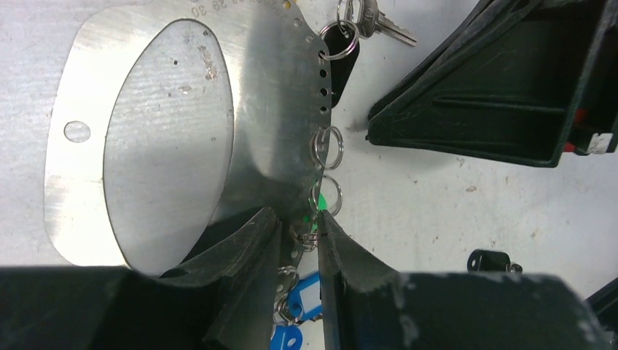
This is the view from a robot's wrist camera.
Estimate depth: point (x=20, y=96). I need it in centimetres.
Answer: 11.6 cm from the camera.
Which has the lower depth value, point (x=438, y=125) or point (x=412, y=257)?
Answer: point (x=438, y=125)
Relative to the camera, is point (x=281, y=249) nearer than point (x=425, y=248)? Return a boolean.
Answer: True
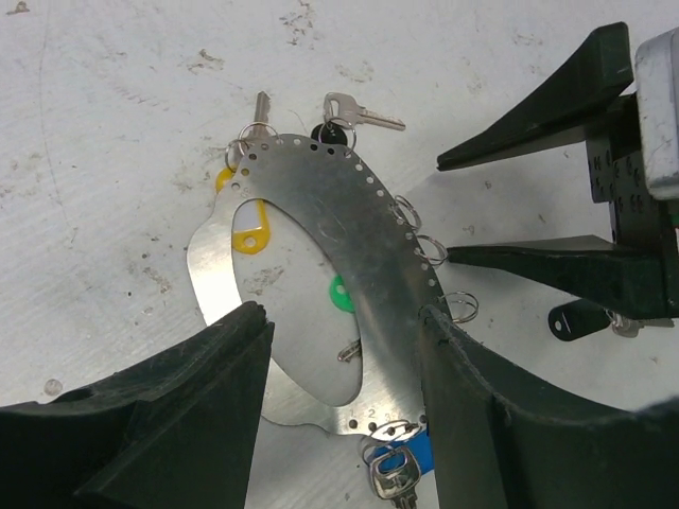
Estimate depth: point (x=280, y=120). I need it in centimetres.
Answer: 26.8 cm from the camera.
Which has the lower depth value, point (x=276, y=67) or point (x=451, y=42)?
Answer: point (x=276, y=67)
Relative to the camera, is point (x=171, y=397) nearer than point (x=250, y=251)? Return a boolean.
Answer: True
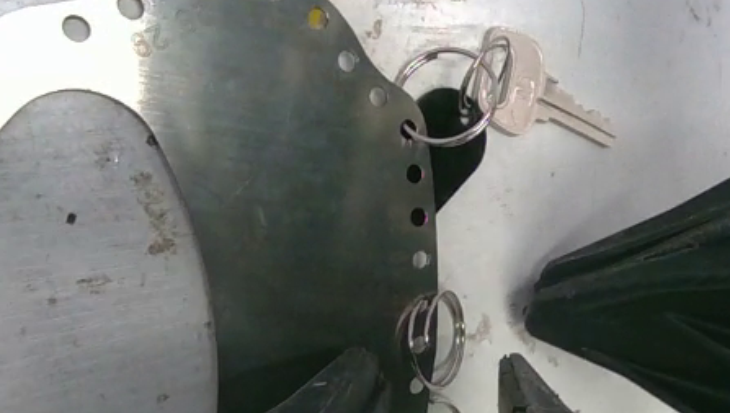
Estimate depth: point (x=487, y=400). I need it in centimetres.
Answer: 17.8 cm from the camera.
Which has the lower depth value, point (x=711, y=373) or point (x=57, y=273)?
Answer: point (x=57, y=273)
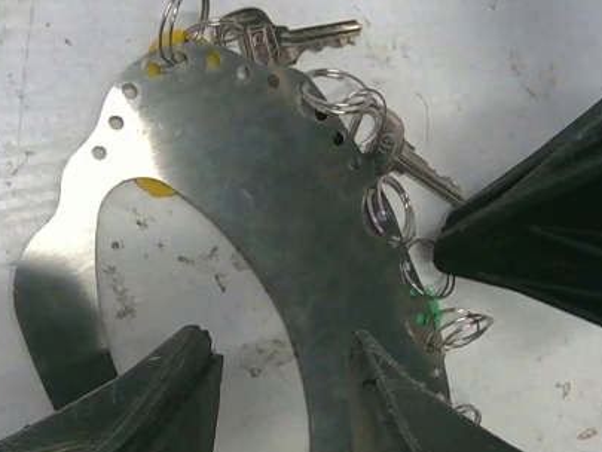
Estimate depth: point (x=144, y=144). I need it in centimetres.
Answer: 18.6 cm from the camera.
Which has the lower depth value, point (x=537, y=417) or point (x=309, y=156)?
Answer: point (x=309, y=156)
